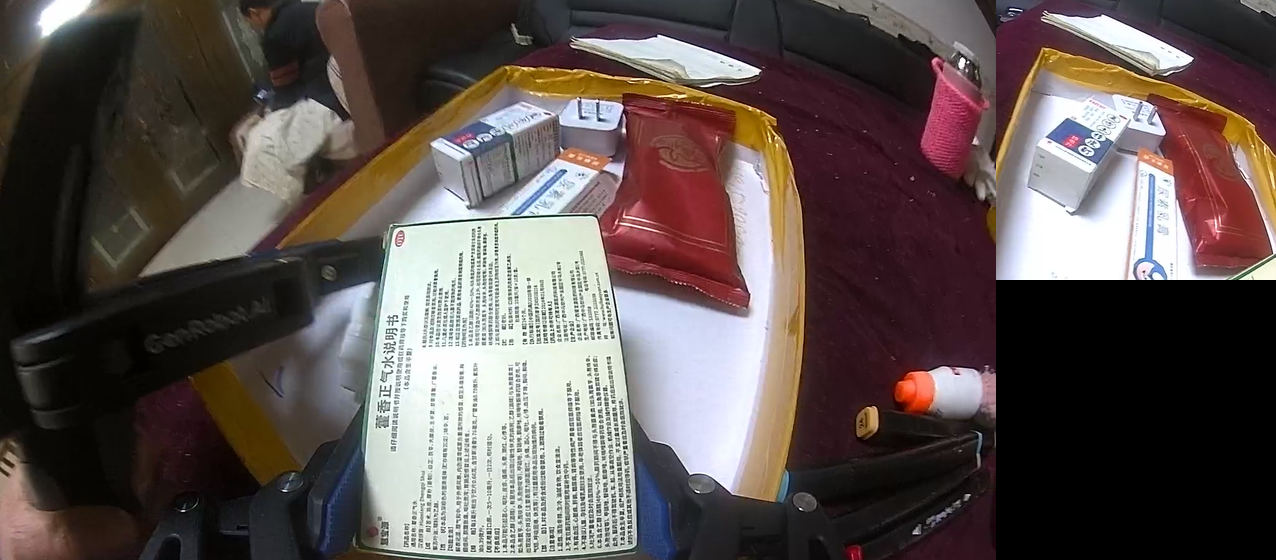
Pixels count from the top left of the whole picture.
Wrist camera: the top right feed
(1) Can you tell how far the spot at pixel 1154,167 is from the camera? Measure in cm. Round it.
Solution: I'd estimate 22 cm.
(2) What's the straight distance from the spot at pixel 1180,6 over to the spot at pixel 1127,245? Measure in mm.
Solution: They're about 1438 mm apart.
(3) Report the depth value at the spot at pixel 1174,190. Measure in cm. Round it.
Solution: The depth is 22 cm.
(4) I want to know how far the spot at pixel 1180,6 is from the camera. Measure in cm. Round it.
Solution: 143 cm, roughly.
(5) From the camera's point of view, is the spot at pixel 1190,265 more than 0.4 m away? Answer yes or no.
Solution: No.
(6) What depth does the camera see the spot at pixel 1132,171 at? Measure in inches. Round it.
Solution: 10 in from the camera.
